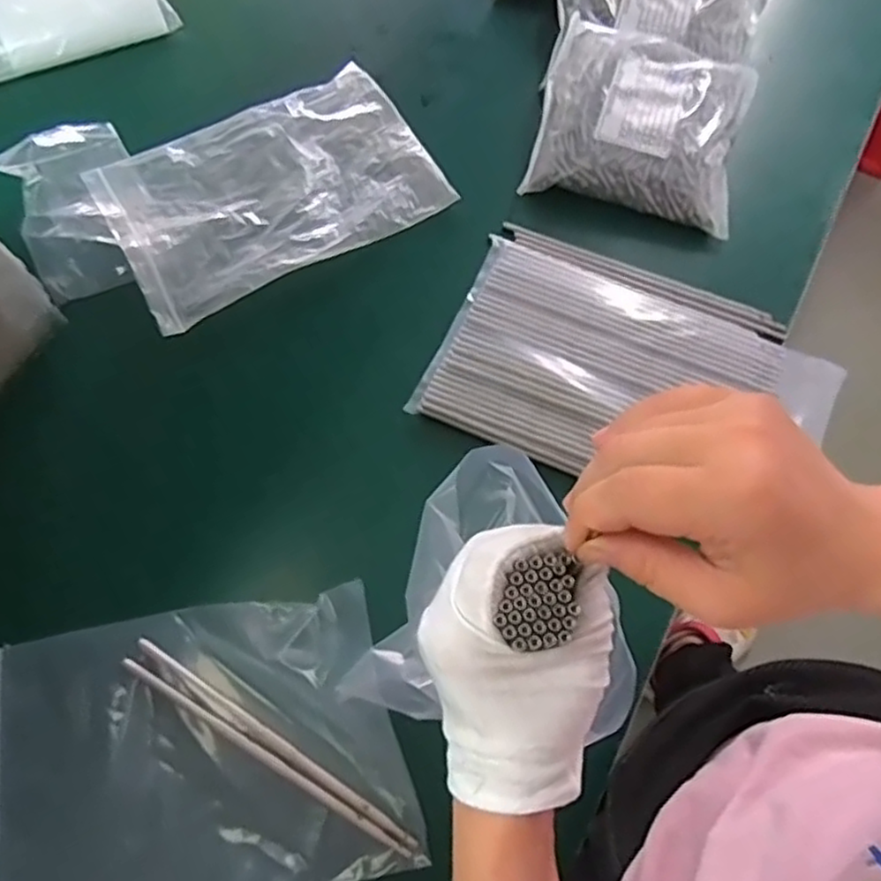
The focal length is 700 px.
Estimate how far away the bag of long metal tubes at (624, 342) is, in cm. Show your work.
Endpoints: (459, 308), (822, 440)
Actual size: about 32.8 cm
Size in the image = sqrt((822 - 459)^2 + (440 - 308)^2) = 386 px
Distance = focal length * actual size / size in the image = 700 * 32.8 / 386 = 59.5 cm
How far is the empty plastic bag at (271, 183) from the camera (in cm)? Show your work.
Endpoints: (123, 254), (407, 123)
Actual size: about 29.6 cm
Size in the image = sqrt((407 - 123)^2 + (254 - 123)^2) = 313 px
Distance = focal length * actual size / size in the image = 700 * 29.6 / 313 = 66.2 cm
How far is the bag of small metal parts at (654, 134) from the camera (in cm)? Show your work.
Endpoints: (759, 0), (708, 234)
Actual size: about 22.6 cm
Size in the image = sqrt((759 - 708)^2 + (234 - 0)^2) = 239 px
Distance = focal length * actual size / size in the image = 700 * 22.6 / 239 = 66.2 cm
